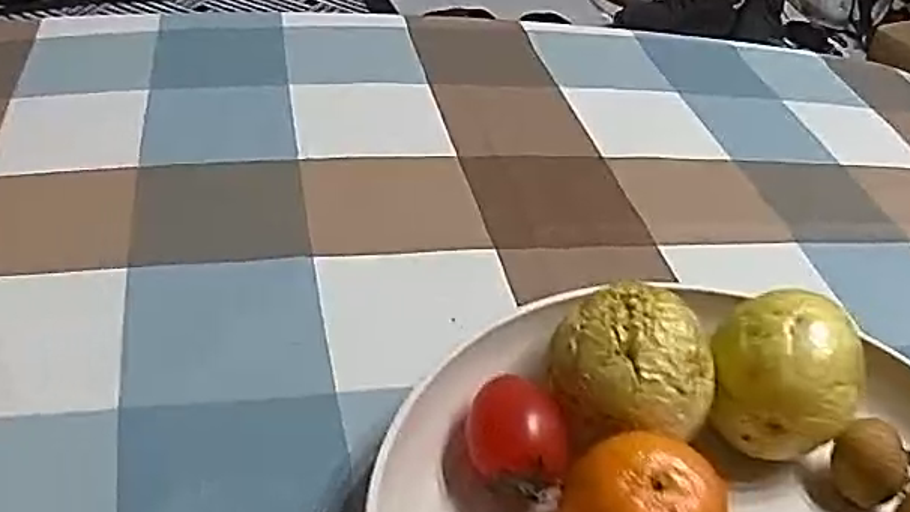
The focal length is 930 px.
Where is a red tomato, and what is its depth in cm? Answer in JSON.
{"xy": [512, 424], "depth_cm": 23.2}
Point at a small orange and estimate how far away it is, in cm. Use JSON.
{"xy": [646, 499], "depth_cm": 21.2}
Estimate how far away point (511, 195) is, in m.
0.36
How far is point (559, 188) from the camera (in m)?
0.37
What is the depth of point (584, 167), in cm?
38.9
